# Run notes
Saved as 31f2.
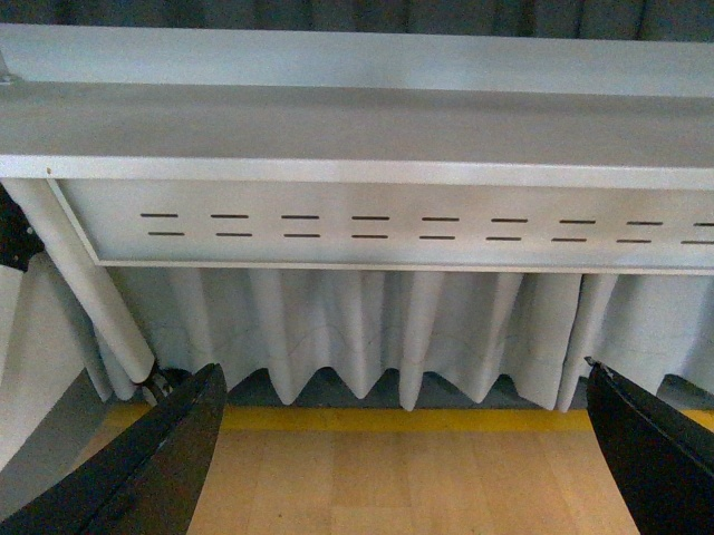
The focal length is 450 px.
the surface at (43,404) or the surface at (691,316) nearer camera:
the surface at (43,404)
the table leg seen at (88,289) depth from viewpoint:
0.57 metres
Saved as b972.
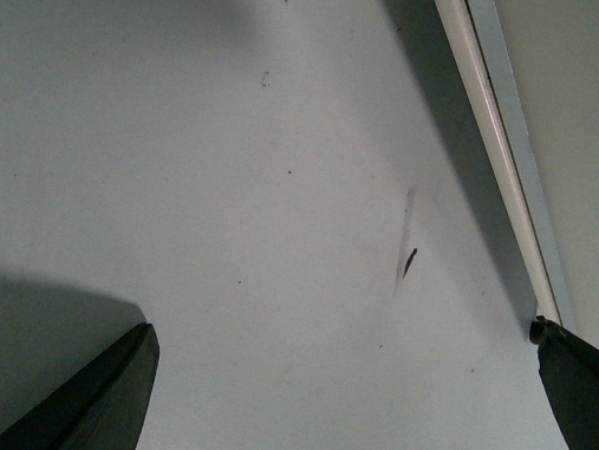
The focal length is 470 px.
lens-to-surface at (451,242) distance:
0.22 metres
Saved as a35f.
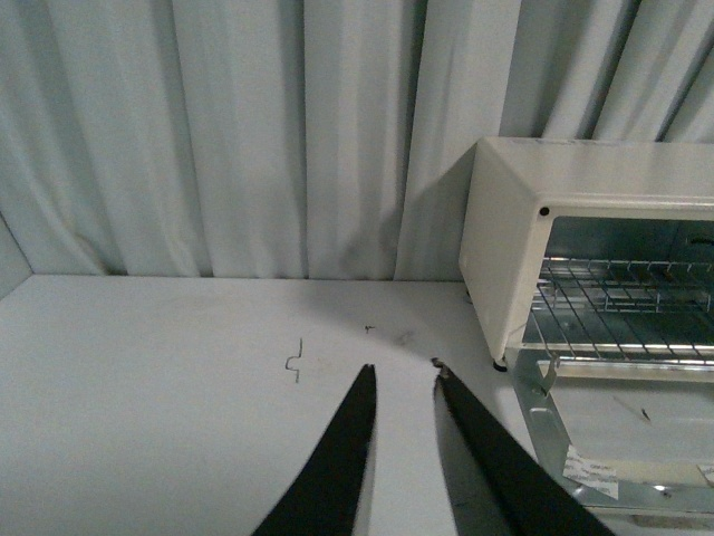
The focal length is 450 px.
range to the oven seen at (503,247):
0.42 metres
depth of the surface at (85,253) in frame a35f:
0.59 metres
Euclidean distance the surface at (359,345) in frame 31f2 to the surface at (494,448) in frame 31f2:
0.29 metres
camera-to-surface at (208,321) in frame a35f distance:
0.53 metres
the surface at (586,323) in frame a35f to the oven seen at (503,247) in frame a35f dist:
0.16 metres
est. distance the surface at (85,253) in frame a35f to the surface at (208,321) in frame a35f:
0.21 metres
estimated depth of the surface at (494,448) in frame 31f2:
0.75 metres
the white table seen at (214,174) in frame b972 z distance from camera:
0.11 metres
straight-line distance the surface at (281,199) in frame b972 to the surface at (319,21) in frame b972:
0.05 metres
